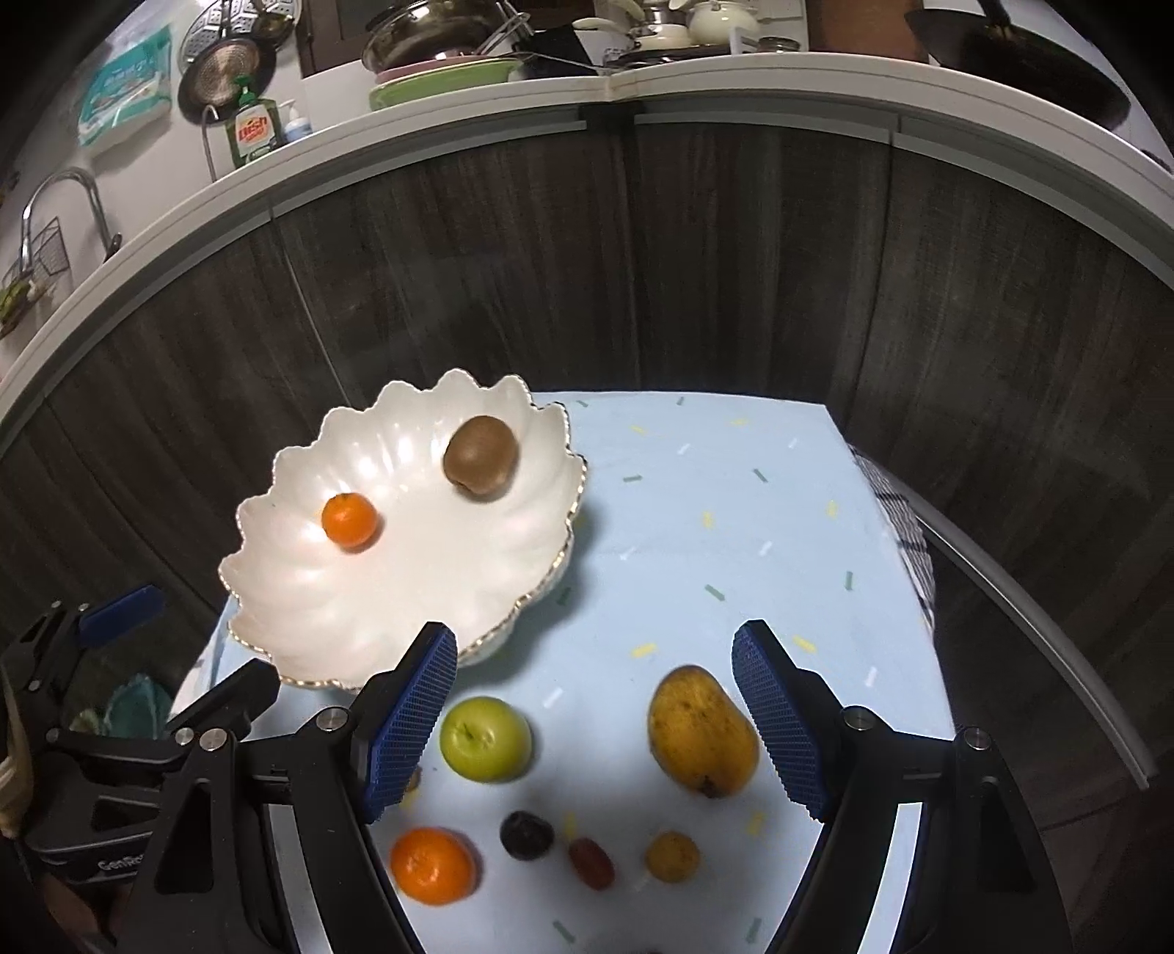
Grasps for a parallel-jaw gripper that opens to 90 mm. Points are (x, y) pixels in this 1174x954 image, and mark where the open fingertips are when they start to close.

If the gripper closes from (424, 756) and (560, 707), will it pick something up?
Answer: Yes

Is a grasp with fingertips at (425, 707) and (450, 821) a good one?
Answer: No

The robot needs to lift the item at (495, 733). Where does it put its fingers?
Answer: [[460, 796], [528, 698]]

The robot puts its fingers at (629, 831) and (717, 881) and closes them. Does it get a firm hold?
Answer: Yes

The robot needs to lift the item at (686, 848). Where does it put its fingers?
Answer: [[631, 878], [714, 834]]

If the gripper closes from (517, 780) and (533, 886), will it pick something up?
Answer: No

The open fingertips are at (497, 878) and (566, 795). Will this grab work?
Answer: Yes

